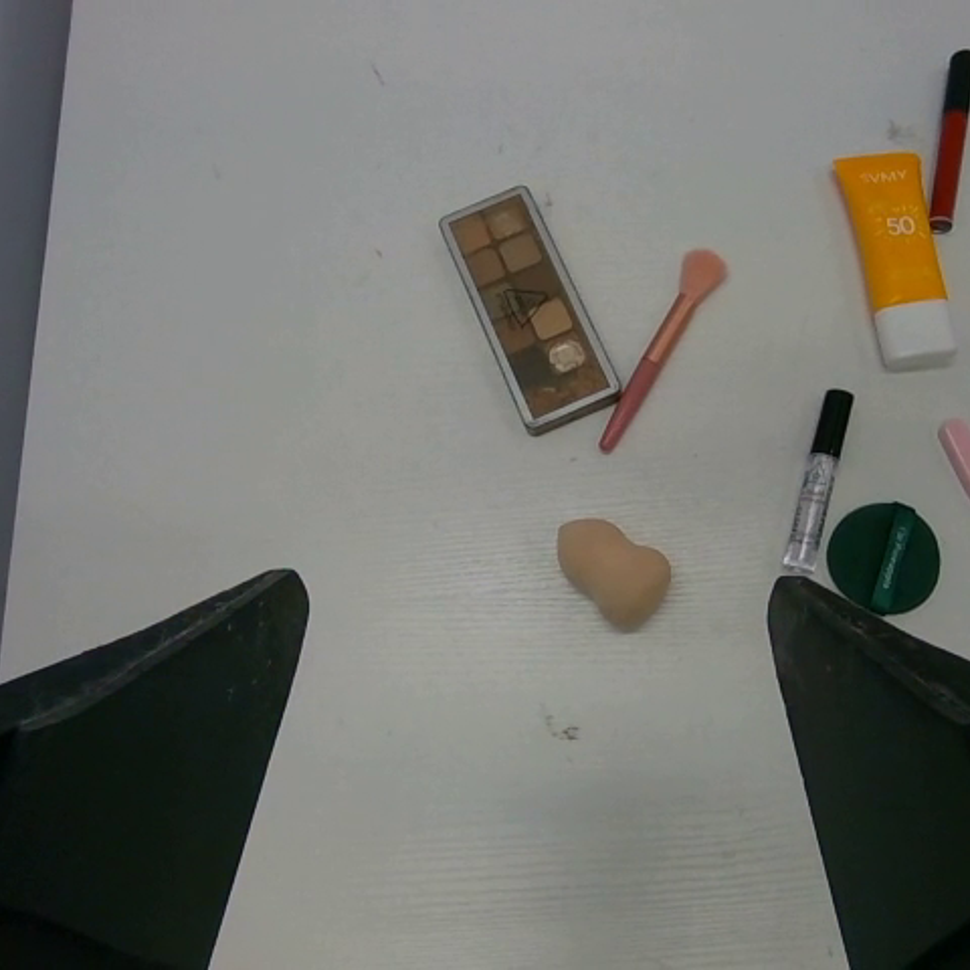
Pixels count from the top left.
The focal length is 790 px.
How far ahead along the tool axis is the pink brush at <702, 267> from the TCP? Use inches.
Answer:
10.4 in
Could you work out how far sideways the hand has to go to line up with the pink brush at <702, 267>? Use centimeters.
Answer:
Right 7.4 cm
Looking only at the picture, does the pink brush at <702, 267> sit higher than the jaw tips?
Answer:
Yes
